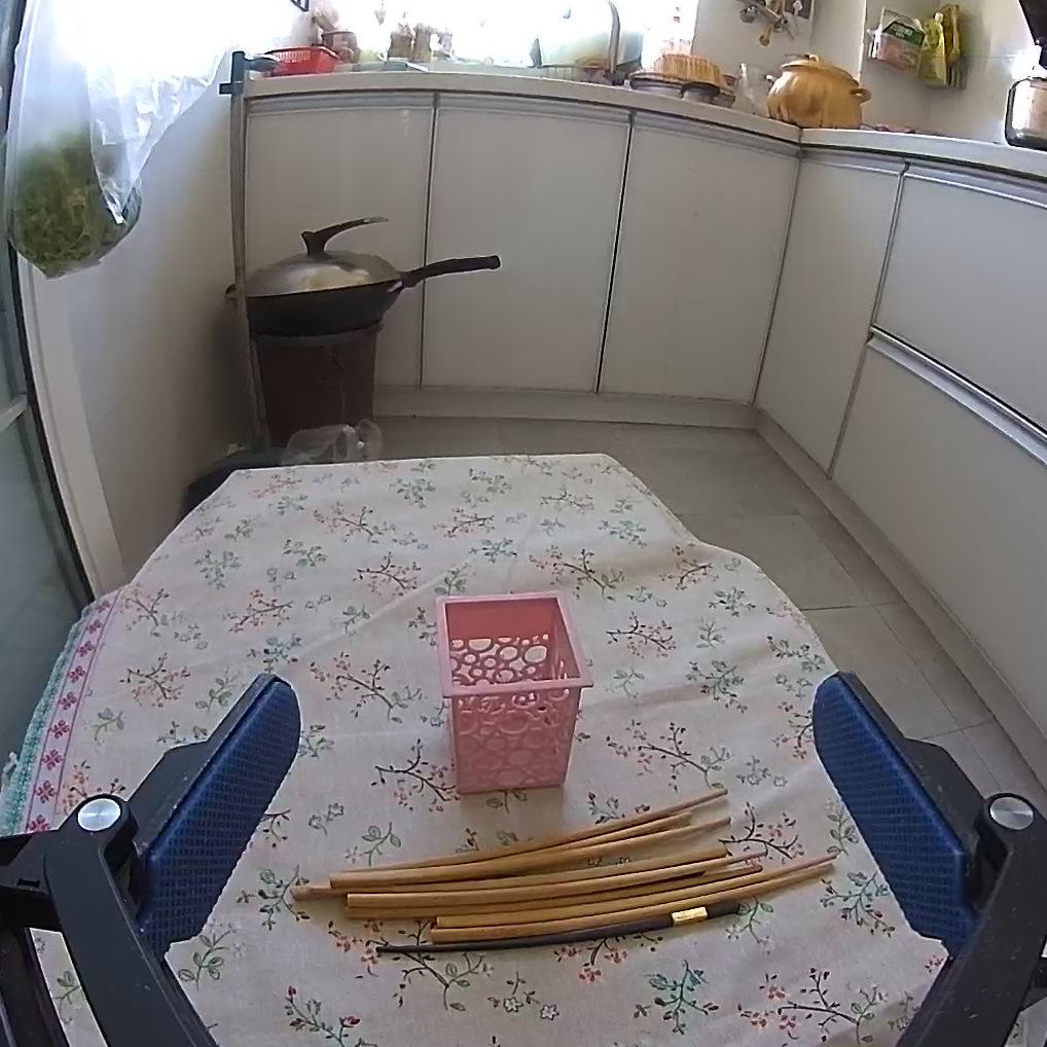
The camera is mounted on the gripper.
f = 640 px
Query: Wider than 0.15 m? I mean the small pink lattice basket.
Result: No.
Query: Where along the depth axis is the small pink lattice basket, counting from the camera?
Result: About 0.393 m.
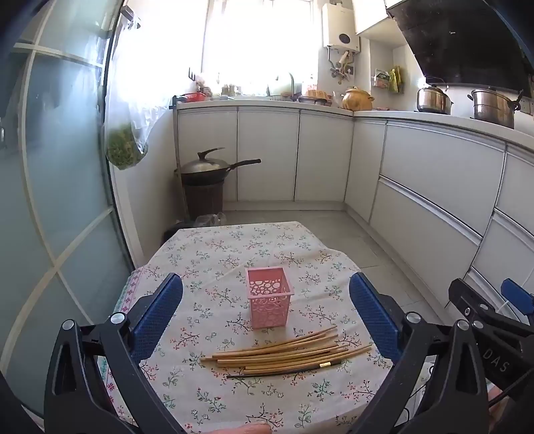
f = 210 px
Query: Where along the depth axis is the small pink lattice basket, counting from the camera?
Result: About 0.344 m.
